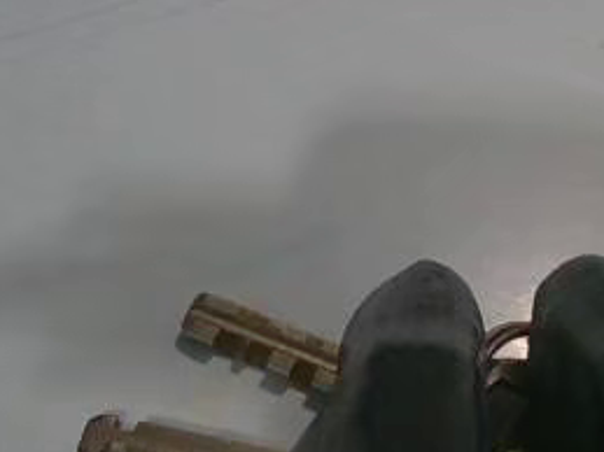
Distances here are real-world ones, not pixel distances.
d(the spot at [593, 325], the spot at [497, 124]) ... 6.3 centimeters
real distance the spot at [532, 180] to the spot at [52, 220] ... 6.6 centimeters
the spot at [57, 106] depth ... 14.2 centimeters
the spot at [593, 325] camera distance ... 8.2 centimeters
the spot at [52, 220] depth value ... 13.0 centimeters
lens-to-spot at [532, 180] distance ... 13.3 centimeters
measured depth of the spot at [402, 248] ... 12.6 centimeters
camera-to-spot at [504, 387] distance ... 10.5 centimeters
